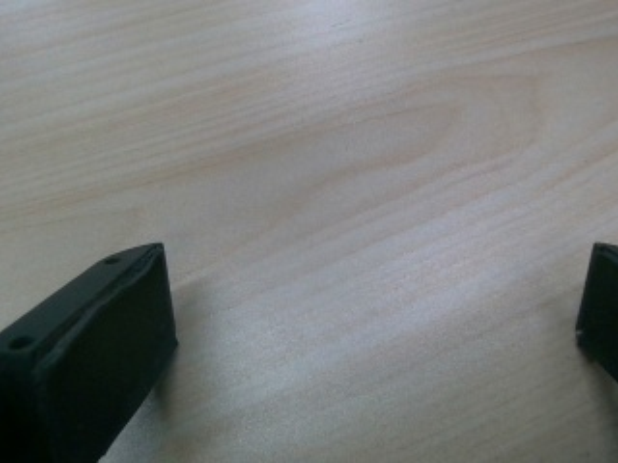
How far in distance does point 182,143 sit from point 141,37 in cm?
5.0

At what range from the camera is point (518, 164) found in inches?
4.66

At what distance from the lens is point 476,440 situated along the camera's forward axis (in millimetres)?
88

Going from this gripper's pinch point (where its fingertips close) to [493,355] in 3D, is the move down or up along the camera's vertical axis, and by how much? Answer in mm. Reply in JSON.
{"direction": "down", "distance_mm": 22}

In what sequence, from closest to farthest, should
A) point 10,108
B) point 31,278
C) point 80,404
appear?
1. point 80,404
2. point 31,278
3. point 10,108

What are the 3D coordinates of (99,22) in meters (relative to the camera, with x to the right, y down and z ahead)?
(-0.074, -0.074, 0.152)

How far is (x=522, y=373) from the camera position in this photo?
93 mm

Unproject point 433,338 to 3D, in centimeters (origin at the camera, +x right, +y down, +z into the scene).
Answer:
(3.0, 2.6, 9.8)

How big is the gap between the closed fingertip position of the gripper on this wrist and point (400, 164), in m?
0.030

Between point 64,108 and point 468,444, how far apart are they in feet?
0.482

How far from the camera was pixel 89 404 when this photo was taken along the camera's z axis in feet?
0.203

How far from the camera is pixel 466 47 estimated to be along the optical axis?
0.138 m

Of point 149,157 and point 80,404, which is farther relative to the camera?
point 149,157

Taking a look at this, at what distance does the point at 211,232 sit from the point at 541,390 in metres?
0.089

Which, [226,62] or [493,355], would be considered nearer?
[493,355]

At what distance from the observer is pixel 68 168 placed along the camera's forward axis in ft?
0.412

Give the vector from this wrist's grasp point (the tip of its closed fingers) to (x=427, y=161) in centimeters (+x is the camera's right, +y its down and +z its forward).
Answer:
(1.9, -2.8, 0.7)

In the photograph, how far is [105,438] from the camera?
0.218ft

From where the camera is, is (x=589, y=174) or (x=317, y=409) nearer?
(x=317, y=409)

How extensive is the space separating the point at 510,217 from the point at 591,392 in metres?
0.046

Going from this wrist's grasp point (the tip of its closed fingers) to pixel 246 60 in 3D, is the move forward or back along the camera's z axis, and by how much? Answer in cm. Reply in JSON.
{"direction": "forward", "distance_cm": 2.9}

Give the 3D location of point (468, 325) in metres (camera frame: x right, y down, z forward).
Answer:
(0.039, 0.023, 0.099)

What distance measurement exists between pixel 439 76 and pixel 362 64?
2.5cm

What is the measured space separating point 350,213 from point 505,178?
4.6 centimetres

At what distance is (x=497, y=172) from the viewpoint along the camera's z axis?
118 millimetres

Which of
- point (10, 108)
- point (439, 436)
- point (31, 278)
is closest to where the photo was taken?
point (439, 436)

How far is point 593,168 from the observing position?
117 mm
